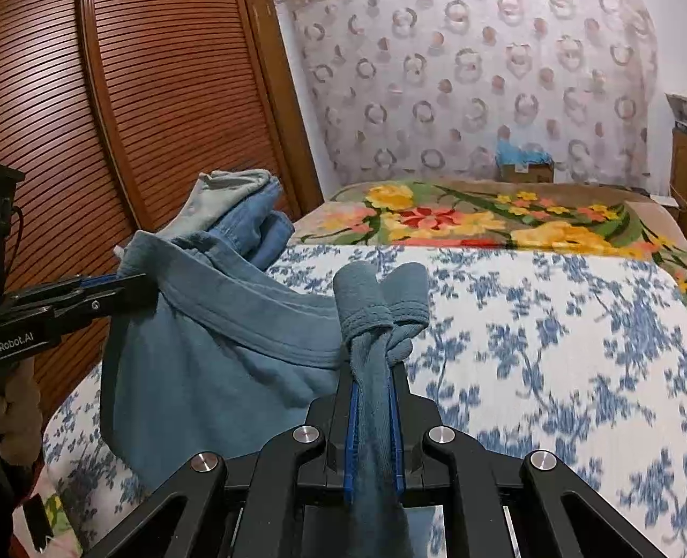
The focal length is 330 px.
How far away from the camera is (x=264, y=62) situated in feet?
3.636

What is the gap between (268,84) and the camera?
3.775 feet

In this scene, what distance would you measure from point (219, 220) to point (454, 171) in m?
1.777

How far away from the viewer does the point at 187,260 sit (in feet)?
0.556

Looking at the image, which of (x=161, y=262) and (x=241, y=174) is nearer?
(x=161, y=262)

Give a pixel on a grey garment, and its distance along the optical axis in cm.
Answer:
(219, 195), 41.7 cm

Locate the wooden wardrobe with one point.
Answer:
(107, 83)

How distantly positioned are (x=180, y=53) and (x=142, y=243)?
40.87 inches

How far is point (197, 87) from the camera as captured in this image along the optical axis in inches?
35.20

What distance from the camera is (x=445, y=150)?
1.820 metres

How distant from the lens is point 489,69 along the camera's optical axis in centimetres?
143.4

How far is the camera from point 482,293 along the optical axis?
299 mm

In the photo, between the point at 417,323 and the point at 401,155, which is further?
the point at 401,155

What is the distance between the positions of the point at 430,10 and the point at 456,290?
188.9 cm

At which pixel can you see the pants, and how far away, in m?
[214, 351], 0.162 m

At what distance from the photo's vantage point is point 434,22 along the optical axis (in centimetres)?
140.9

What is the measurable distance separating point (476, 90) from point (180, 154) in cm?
153.4

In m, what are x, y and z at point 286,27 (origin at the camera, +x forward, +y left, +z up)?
(1.766, 0.417, 1.696)

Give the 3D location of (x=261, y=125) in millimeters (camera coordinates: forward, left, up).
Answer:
(1174, 324, 596)
